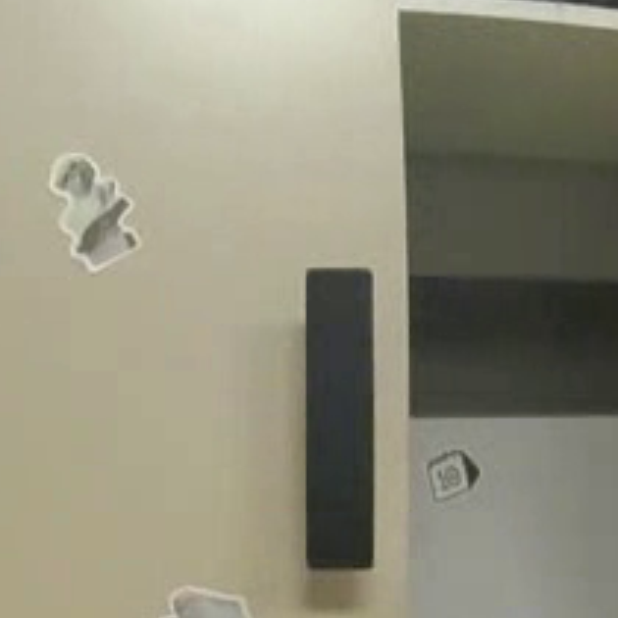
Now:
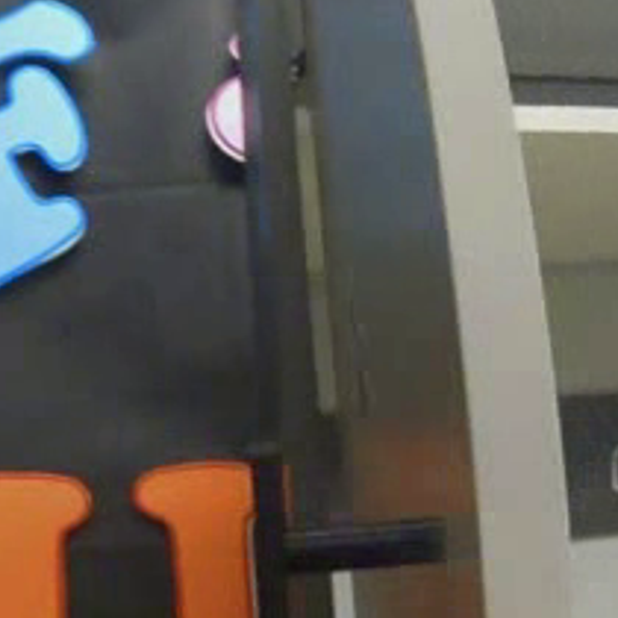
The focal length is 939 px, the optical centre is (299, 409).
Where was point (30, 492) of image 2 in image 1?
out of view
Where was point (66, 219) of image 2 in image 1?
out of view
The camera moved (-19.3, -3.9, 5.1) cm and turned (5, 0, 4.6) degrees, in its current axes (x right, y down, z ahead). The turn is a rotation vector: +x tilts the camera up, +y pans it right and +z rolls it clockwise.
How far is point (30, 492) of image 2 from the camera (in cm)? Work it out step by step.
In image 1: out of view, so can't triangulate
Depth by eye ≈ 71.4 cm
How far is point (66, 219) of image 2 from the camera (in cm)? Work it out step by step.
In image 1: out of view, so can't triangulate
Depth by eye ≈ 77.6 cm
